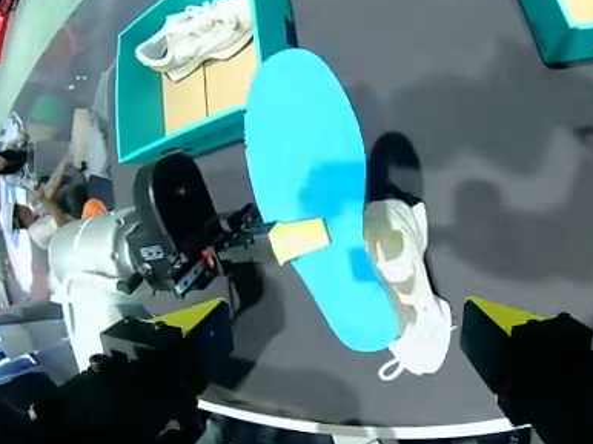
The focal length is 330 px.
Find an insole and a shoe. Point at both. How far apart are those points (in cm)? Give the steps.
Insole: at (306, 160), depth ≈ 22.3 cm
Shoe: at (395, 226), depth ≈ 40.2 cm
Gap in the image plane ≈ 11.2 cm
Depth gap = 40.2 - 22.3 = 17.9 cm
Distance = √(gap in the image plane² + depth gap²) = √(11.2² + 17.9²) = 21.1 cm
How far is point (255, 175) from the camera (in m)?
0.233
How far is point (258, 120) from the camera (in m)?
0.220
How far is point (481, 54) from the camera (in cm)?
44.7
